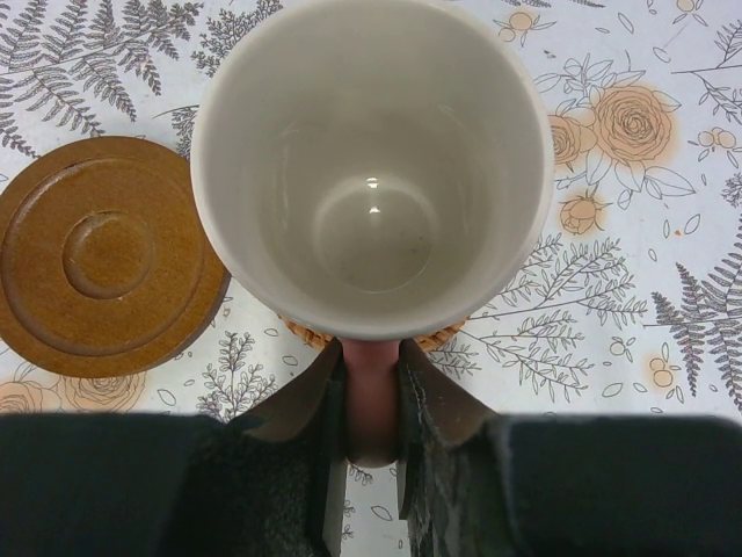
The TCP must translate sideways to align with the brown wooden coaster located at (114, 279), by 4.6 inches left.
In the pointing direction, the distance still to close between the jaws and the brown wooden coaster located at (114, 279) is 1.9 inches.
